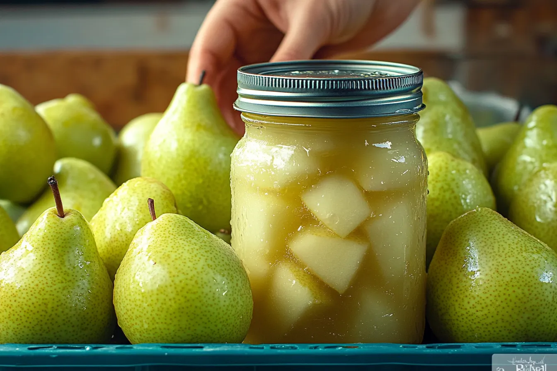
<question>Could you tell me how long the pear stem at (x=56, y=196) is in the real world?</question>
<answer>about 20 mm</answer>
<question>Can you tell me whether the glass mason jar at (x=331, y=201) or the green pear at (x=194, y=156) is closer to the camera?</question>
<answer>the glass mason jar</answer>
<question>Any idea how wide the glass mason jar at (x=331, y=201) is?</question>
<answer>about 87 mm</answer>
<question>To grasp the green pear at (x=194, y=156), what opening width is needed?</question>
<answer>about 53 mm</answer>
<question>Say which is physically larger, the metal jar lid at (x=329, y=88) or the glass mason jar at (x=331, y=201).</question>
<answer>the glass mason jar</answer>
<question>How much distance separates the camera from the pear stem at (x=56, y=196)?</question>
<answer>about 418 mm</answer>
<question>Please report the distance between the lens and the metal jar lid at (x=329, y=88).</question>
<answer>about 388 mm</answer>
